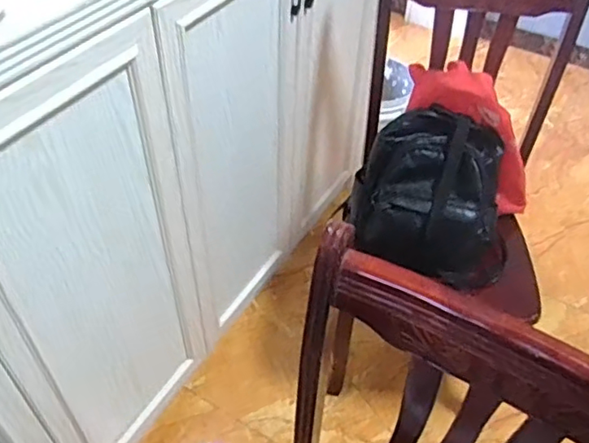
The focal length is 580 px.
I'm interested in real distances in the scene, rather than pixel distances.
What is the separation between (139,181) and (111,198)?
60 millimetres

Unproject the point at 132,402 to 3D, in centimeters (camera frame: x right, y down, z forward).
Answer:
(-33.6, 37.4, 119.7)

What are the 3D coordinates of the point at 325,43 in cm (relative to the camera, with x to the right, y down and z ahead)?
(7.0, -40.0, 130.2)

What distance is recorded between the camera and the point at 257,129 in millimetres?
1180

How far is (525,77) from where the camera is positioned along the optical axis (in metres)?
2.247

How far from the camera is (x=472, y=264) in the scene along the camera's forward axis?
1130 mm

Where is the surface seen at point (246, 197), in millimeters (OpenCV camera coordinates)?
(-104, -52, 1259)

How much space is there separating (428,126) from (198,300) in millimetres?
603

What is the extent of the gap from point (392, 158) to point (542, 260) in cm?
85.4

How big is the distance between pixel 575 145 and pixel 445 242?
48.43 inches

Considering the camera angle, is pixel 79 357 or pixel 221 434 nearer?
pixel 79 357

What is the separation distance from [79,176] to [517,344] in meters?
0.605

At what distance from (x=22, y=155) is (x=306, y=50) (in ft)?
2.238

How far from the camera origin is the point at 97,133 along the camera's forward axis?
0.811 m

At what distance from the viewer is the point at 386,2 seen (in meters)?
1.125

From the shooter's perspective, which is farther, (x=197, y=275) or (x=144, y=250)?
(x=197, y=275)

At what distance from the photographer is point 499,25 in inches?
45.48

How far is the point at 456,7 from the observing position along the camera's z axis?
1149 millimetres

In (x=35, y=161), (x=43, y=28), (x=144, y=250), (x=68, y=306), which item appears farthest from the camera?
(x=144, y=250)

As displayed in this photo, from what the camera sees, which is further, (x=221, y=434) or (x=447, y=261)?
(x=221, y=434)

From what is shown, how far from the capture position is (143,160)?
91.8 centimetres

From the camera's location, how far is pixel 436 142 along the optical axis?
3.620 feet

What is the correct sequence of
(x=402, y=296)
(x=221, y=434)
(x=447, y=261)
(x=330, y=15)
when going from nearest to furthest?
(x=402, y=296), (x=447, y=261), (x=330, y=15), (x=221, y=434)
